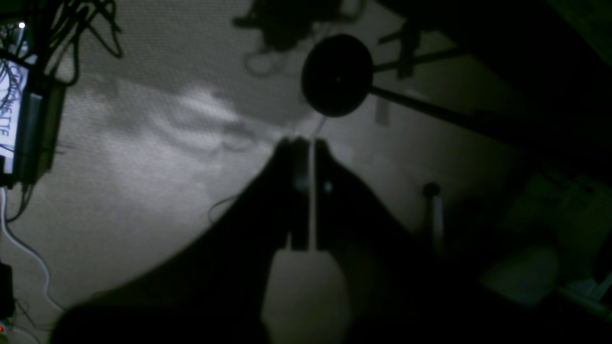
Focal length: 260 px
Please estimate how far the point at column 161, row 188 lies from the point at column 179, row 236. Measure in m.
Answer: 0.14m
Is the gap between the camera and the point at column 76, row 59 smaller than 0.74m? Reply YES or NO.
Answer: YES
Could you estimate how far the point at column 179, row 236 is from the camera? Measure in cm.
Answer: 65cm
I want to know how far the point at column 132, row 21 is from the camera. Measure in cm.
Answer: 45cm
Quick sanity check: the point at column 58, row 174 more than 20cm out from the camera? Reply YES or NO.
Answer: YES
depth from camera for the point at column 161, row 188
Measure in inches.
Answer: 23in
